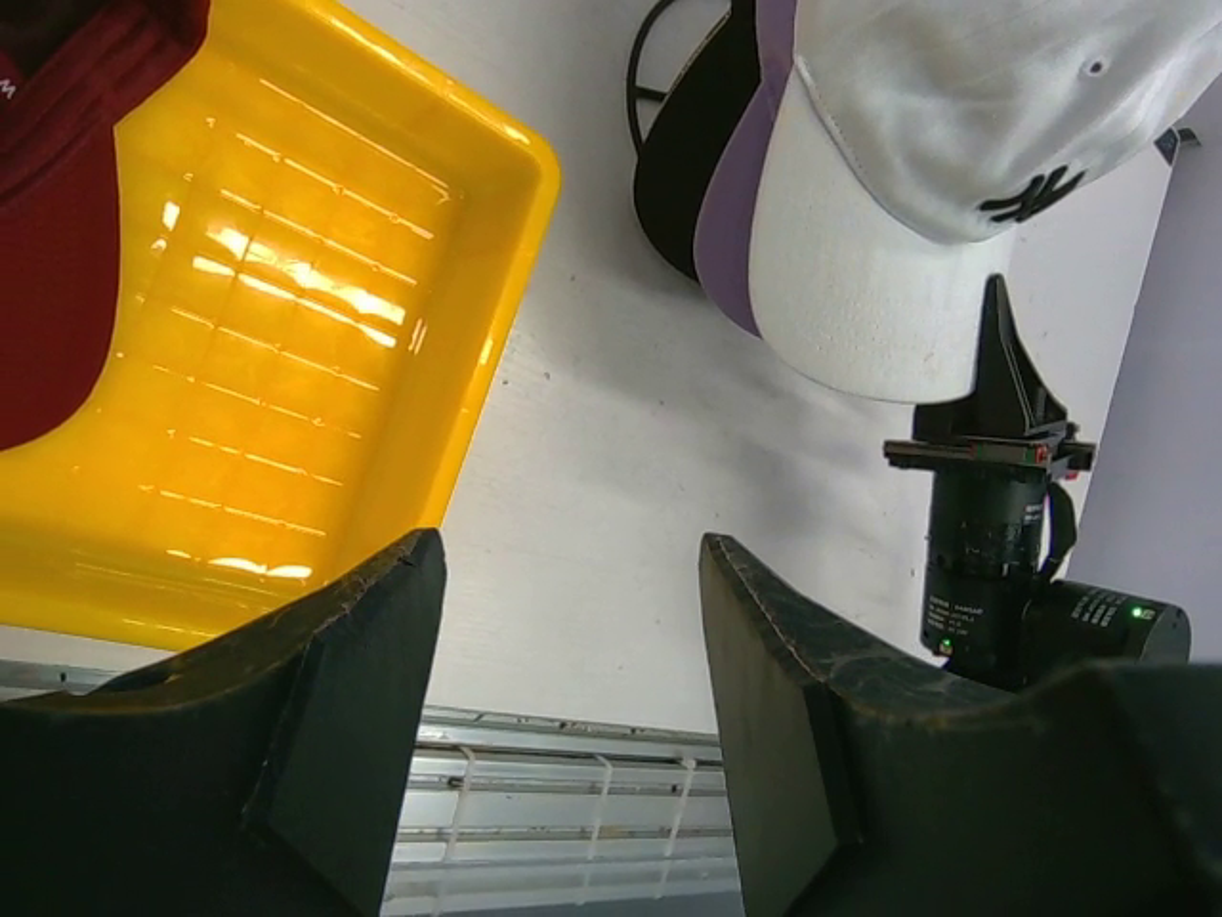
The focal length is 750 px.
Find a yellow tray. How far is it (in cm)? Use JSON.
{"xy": [337, 214], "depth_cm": 34.2}
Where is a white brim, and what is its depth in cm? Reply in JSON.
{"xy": [863, 304], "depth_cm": 33.1}
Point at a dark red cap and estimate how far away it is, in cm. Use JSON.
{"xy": [65, 106], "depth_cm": 27.5}
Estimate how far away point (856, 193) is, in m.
0.312
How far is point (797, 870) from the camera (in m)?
0.078
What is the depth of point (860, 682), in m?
0.074
